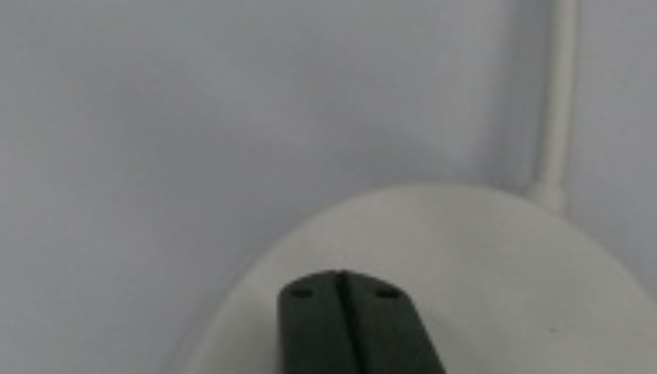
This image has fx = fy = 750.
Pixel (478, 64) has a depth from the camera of 7 in.
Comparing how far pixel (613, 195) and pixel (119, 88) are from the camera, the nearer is pixel (119, 88).
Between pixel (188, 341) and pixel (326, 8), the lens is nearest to pixel (188, 341).
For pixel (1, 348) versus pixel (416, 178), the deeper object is pixel (416, 178).
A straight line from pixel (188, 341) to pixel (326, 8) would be 3 in long.
